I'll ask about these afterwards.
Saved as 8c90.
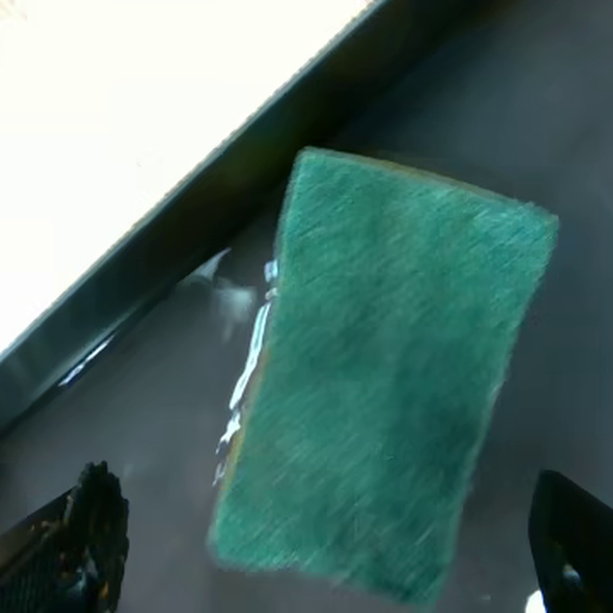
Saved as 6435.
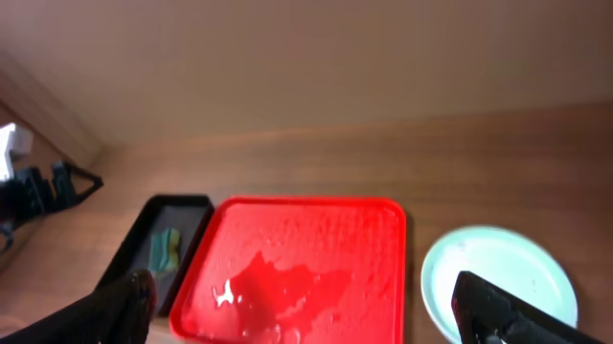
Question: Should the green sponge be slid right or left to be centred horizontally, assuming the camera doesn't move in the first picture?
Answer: left

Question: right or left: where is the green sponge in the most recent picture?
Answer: left

